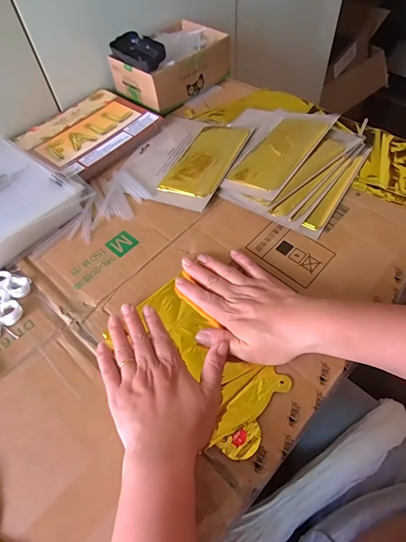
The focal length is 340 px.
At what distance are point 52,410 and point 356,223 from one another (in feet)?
1.362

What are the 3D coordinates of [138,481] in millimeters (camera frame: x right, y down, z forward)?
(-46, 151, 246)

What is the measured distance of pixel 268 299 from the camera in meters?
0.352

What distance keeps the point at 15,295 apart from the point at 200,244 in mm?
230

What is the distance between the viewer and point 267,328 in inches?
13.04

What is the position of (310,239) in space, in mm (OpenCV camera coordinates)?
(135, -40, 431)

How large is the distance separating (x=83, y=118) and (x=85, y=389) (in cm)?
46.5

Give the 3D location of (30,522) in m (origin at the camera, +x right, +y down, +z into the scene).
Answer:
(-0.145, 0.211, 0.286)

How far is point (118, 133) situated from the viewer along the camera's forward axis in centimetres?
55.7

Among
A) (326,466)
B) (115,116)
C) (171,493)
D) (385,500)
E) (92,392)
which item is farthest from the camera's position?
(115,116)

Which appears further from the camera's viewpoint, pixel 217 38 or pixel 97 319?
pixel 217 38

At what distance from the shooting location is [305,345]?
0.319 metres

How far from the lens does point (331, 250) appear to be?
1.391 ft

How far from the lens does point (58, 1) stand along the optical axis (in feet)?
2.730

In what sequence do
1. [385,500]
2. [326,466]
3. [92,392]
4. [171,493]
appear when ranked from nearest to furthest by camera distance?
[171,493]
[92,392]
[385,500]
[326,466]

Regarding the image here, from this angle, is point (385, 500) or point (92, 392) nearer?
point (92, 392)

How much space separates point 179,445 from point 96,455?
0.093 metres

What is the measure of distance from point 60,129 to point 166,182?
234 mm

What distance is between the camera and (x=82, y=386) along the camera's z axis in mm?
344

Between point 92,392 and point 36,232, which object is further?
point 36,232

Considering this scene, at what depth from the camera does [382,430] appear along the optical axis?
0.469 metres

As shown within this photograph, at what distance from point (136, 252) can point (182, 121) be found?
0.286 meters

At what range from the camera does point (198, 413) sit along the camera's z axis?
0.961 feet
